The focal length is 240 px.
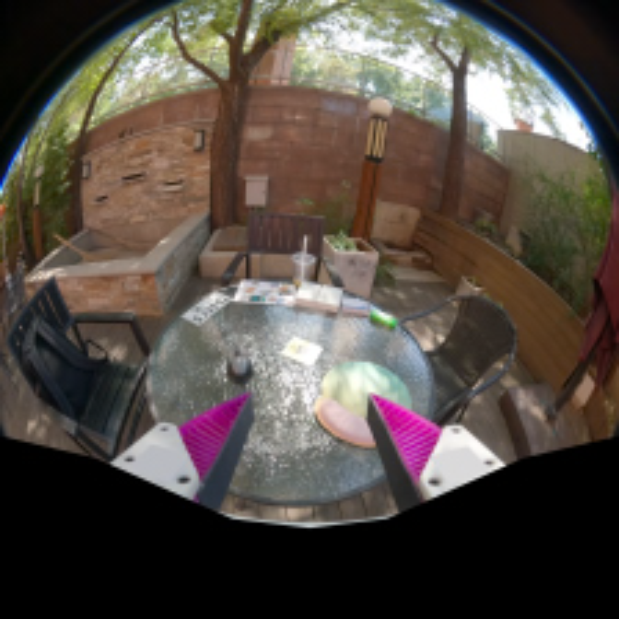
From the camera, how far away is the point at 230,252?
2.351 m

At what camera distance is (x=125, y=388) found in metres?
0.726

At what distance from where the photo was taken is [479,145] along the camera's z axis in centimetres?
292.9

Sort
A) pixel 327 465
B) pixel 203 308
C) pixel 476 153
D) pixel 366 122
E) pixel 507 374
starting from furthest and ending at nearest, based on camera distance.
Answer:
pixel 476 153
pixel 366 122
pixel 507 374
pixel 203 308
pixel 327 465

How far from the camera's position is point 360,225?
8.073ft

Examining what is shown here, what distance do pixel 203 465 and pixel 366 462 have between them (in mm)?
426

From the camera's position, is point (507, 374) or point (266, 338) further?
point (507, 374)

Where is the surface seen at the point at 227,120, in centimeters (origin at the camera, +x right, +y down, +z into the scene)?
(-105.9, -243.6, 225.1)

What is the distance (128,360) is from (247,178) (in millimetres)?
2755

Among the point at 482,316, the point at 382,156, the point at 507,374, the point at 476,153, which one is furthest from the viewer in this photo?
the point at 476,153

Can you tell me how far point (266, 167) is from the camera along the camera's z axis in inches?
119.84

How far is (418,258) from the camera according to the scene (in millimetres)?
3301

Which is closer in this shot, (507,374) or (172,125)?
(507,374)

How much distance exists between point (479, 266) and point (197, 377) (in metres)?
3.090

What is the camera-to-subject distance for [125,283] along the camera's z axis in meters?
1.561

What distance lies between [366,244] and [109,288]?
8.111 ft

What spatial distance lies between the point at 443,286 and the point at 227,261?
9.016ft

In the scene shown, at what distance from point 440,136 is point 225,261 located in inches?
158.52

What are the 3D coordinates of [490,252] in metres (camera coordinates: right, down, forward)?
(2.120, -0.656, 2.186)

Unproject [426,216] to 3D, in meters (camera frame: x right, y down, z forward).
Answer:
(1.869, -1.467, 3.345)

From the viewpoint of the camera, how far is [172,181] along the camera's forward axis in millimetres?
2681

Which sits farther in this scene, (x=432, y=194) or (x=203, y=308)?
(x=432, y=194)

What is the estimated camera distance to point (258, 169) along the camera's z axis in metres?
3.048
